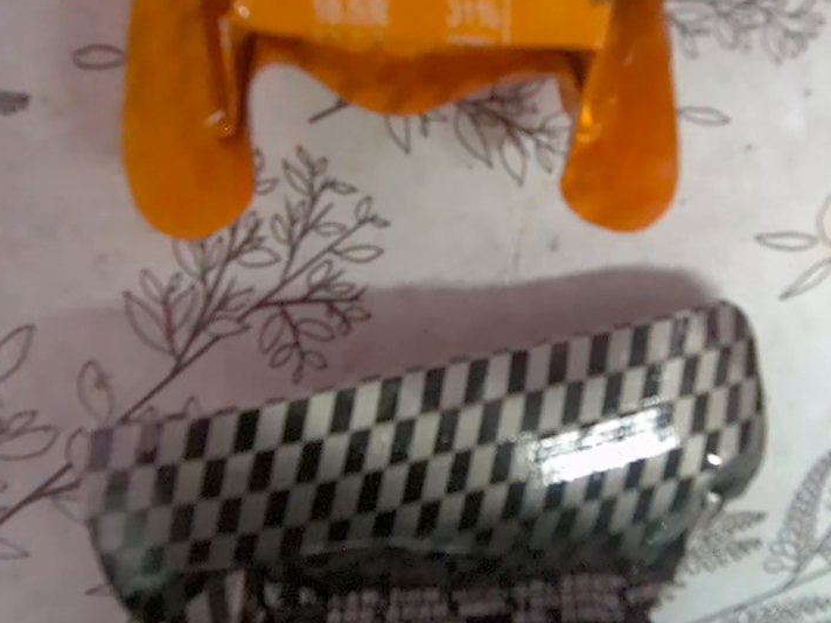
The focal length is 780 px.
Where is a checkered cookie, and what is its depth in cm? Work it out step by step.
Location: (549, 459)
Endpoints: (102, 557), (762, 423)
Span in pixels = √((762 − 102)² + (557 − 423)²) = 673 px
True span ≈ 7.0 cm
Depth = focal length × true span ÷ span in pixels = 780 × 7.0 ÷ 673 = 8.1 cm
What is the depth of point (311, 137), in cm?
8.0
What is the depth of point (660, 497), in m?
0.082
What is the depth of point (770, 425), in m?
0.092
